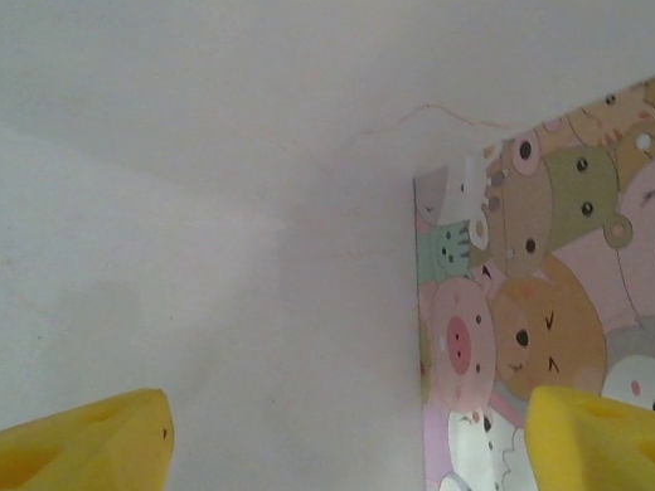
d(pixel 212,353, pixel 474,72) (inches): 9.8
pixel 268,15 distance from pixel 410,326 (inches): 7.7
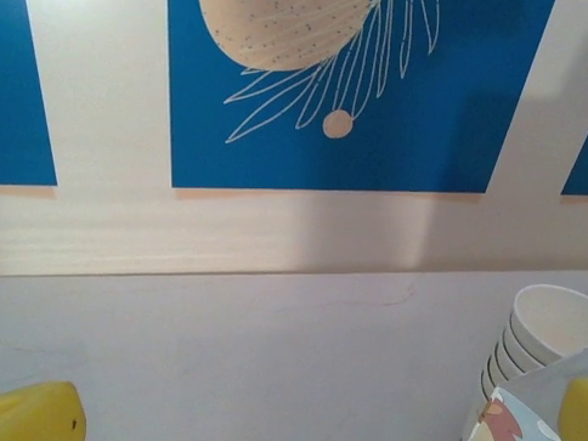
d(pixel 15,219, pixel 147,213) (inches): 5.7
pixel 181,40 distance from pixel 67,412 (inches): 17.8
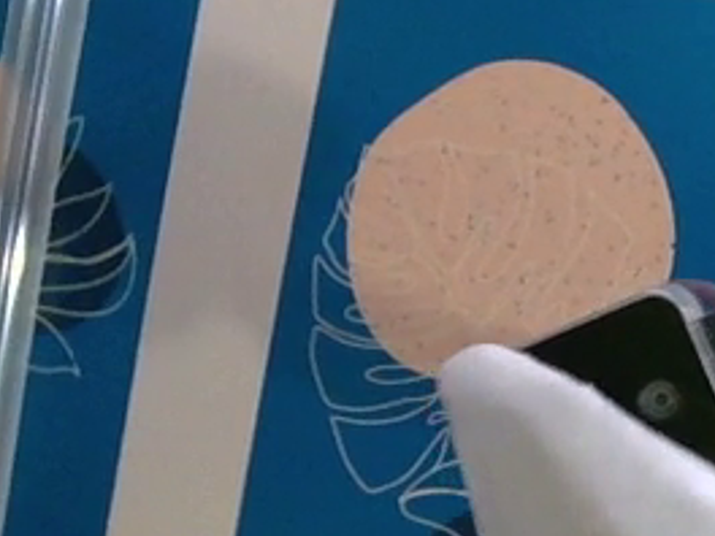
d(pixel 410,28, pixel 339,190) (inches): 5.1
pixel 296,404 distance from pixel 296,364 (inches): 1.2
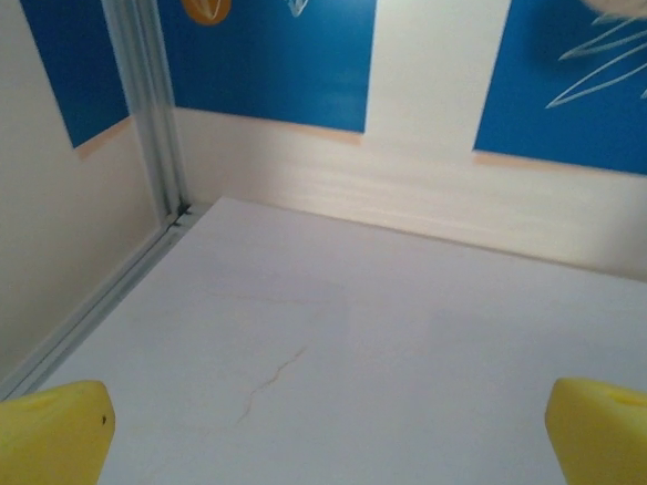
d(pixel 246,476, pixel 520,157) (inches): 16.2
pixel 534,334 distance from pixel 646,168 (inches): 8.2
